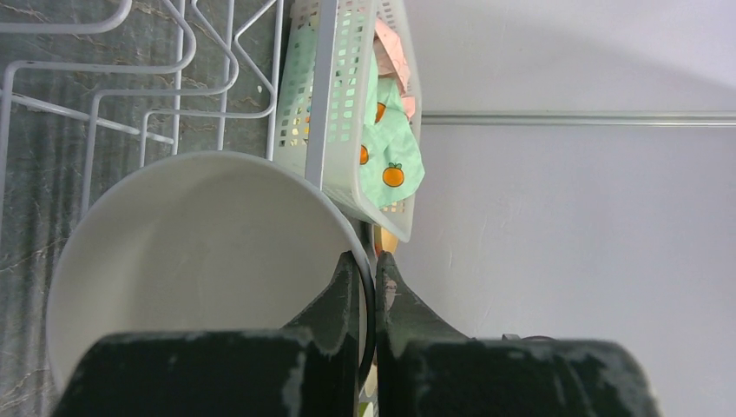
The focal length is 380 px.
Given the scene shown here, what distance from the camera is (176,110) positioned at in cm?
23.9

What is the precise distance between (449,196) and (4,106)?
2.930 ft

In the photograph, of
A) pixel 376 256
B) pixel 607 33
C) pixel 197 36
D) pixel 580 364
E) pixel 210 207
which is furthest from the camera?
pixel 376 256

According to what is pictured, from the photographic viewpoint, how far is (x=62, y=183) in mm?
183

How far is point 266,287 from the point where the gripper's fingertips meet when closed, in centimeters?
5.1

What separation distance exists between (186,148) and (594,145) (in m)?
0.924

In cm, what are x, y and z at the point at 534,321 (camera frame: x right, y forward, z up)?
(38.8, 90.5, -26.9)

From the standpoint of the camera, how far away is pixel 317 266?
159 millimetres

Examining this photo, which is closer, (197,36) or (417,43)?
(197,36)

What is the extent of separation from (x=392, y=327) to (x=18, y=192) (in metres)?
0.188

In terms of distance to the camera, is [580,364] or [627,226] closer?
[580,364]

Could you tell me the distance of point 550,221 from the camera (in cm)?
91.2

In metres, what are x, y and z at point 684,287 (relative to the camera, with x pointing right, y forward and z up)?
(0.700, 0.837, -0.176)

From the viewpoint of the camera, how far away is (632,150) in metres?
0.877

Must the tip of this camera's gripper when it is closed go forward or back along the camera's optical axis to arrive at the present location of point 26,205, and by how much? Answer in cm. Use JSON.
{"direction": "forward", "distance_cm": 1.9}

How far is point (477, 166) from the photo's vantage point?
0.956 meters

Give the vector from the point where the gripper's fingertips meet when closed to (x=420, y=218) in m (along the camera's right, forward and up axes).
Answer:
(0.123, 0.830, -0.004)

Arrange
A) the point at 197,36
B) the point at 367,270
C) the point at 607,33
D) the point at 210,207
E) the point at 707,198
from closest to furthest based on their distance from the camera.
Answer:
the point at 367,270 < the point at 210,207 < the point at 197,36 < the point at 607,33 < the point at 707,198

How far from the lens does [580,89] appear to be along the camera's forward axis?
0.763 metres

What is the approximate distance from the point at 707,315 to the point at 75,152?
3.692 ft

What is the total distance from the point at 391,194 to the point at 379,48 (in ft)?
0.734

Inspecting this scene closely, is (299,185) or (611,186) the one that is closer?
(299,185)

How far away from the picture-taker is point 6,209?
0.529ft

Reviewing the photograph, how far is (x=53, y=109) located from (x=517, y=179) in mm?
919

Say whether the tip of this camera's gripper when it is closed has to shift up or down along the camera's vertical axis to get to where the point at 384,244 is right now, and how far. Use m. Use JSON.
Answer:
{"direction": "down", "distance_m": 0.056}

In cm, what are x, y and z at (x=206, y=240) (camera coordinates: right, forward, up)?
(-7.2, 16.1, -1.3)

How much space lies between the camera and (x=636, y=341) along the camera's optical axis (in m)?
0.851
